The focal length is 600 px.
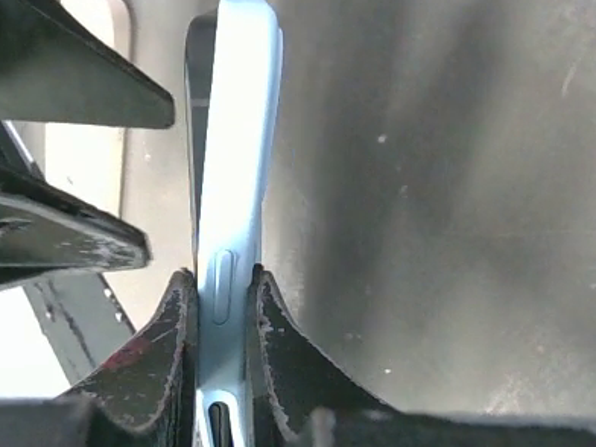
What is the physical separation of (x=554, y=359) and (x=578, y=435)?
4.97 inches

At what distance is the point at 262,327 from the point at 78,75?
140 millimetres

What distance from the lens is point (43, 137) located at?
1.238 feet

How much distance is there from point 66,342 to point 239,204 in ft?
1.071

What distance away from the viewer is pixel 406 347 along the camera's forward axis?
18.4 cm

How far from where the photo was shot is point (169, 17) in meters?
0.243

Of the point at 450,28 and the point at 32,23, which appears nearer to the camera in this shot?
the point at 450,28

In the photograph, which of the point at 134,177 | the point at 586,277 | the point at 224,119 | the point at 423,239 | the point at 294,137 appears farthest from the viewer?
the point at 134,177

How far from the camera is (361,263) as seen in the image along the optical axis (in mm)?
191

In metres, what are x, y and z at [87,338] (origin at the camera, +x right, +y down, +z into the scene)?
(-0.135, 0.074, 0.374)

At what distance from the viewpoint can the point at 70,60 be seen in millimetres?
197

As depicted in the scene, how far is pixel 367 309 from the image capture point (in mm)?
193

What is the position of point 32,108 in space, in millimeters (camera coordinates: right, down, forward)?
(-100, -43, 214)

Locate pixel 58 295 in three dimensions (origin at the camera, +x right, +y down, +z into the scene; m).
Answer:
(-0.165, 0.050, 0.399)

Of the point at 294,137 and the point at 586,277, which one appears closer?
the point at 586,277

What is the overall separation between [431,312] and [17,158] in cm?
35.0

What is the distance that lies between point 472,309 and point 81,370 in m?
0.302

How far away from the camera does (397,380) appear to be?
190mm

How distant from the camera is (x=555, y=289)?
14.7 cm

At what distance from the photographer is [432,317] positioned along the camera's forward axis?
0.574 ft

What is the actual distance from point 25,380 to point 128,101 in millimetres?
389

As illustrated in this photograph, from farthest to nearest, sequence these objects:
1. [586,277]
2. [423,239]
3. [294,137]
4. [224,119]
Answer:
[294,137], [423,239], [586,277], [224,119]
